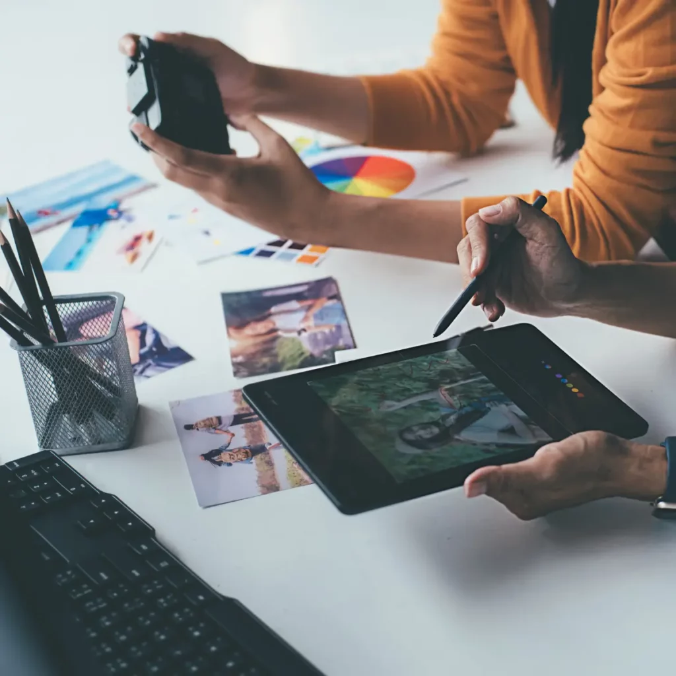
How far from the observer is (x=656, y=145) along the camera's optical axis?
0.96m

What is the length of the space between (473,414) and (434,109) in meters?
0.67

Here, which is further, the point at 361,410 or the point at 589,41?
the point at 589,41

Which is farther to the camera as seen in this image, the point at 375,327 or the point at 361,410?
the point at 375,327

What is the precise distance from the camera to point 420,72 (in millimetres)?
1334

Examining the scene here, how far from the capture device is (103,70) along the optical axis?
1586 mm

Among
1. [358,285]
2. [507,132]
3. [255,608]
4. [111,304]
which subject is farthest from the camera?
[507,132]

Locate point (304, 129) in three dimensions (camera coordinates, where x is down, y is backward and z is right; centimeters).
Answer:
(-33, -137, -5)

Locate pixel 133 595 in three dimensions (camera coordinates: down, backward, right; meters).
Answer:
(0.18, -0.61, -0.14)

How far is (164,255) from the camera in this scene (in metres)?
1.07

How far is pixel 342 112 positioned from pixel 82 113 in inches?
18.2

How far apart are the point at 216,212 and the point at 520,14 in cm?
49

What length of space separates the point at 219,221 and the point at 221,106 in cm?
15

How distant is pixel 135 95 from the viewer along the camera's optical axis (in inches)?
42.0

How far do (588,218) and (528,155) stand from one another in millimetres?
299

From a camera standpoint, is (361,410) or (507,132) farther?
(507,132)

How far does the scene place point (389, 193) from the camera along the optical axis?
3.93ft

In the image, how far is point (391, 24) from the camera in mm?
1714

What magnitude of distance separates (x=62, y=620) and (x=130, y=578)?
0.52 feet

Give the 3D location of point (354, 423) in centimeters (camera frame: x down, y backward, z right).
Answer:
(7, -72, 1)

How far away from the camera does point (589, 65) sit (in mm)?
1134

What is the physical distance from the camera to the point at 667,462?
2.29 feet

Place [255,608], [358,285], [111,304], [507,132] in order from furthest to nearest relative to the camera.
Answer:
1. [507,132]
2. [358,285]
3. [111,304]
4. [255,608]
